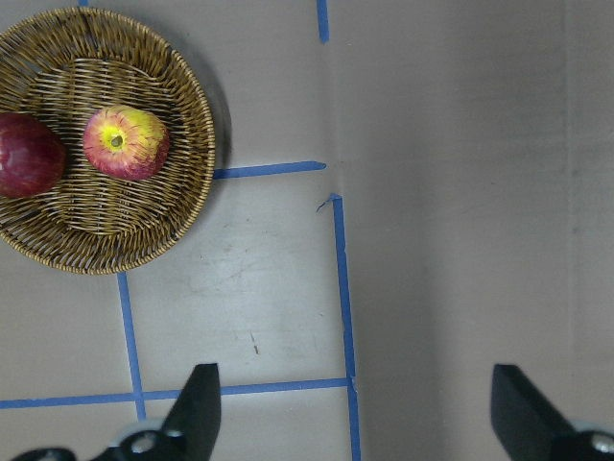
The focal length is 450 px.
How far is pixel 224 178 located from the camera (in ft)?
1.512

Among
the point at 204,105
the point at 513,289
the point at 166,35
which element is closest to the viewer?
the point at 204,105

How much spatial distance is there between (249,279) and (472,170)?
25.5cm

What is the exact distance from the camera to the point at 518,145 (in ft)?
1.471

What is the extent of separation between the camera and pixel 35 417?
50.4 centimetres

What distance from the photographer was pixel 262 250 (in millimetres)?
470

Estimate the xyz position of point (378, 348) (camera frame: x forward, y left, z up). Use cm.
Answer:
(48.2, -6.8, -12.7)

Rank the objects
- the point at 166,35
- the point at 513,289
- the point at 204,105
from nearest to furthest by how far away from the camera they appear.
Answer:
the point at 204,105, the point at 166,35, the point at 513,289

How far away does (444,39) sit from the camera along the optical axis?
43.5 centimetres

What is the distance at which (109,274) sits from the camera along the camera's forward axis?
47.7cm

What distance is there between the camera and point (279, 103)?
1.471ft

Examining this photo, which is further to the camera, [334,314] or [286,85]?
[334,314]

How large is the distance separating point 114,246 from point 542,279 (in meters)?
0.444

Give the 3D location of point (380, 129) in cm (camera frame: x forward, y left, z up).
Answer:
(45.0, -6.5, 10.1)

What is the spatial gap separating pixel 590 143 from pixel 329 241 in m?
0.279

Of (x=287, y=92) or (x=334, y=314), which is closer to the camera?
(x=287, y=92)

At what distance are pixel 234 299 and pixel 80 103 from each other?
251mm

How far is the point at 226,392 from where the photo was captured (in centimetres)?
49.3

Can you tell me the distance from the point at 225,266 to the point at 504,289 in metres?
0.294

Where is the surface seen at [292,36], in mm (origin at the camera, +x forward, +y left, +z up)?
(438, 23, 190)

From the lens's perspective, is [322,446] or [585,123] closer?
[585,123]

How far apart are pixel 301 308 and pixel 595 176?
32.9 centimetres

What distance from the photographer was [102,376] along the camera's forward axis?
494 millimetres
